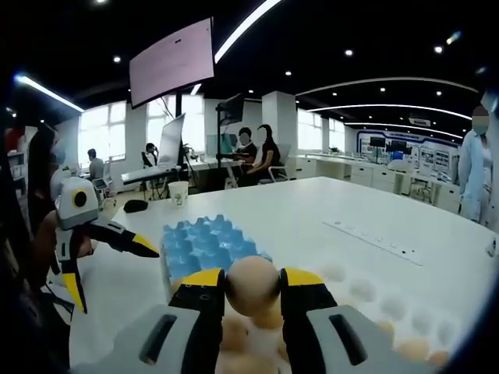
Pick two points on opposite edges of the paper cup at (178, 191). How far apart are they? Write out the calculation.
True size ~ 8.0 cm
Edge pixels: (178, 181), (178, 206)
Apparent size = 206 - 181 = 25 px
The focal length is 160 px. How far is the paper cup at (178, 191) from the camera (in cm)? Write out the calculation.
Distance = focal length * true size / apparent size = 160 * 8.0 / 25 = 51.2 cm
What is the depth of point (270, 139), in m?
2.193
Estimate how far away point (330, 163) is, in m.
2.931
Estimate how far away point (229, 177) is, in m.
2.358
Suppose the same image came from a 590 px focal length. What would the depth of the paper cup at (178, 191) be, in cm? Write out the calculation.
Distance = focal length * true size / apparent size = 590 * 8.0 / 25 = 188.8 cm
